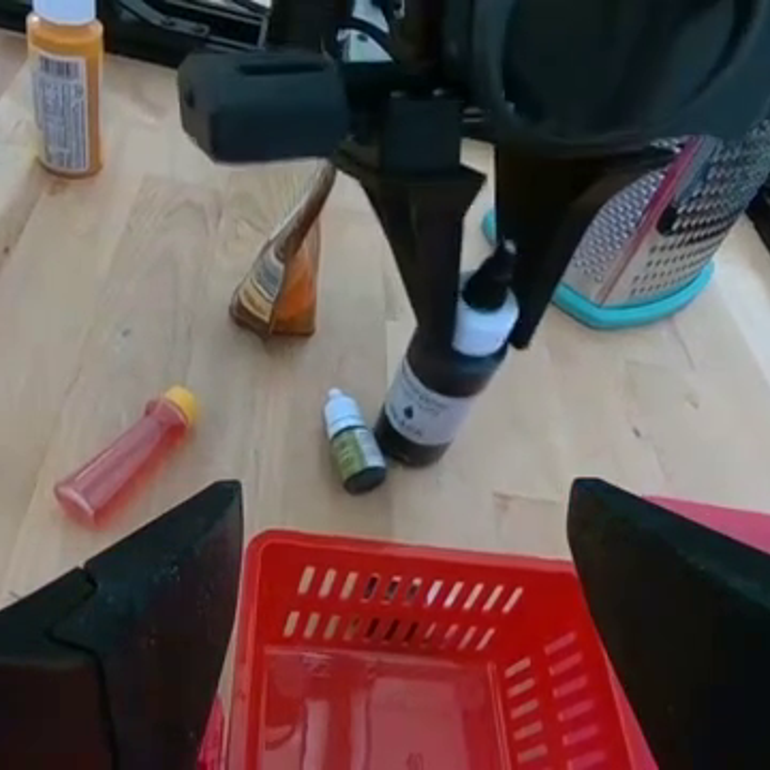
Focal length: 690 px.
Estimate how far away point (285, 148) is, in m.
0.162
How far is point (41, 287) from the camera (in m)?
0.324
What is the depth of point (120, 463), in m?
0.260
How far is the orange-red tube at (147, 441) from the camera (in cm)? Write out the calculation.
Real size ≈ 6.5 cm
Endpoints: (68, 512), (194, 399)
Apparent size = √((194 − 68)² + (512 − 399)²) = 169 px
Distance = focal length × real size / apparent size = 690 × 6.5 / 169 = 26.5 cm
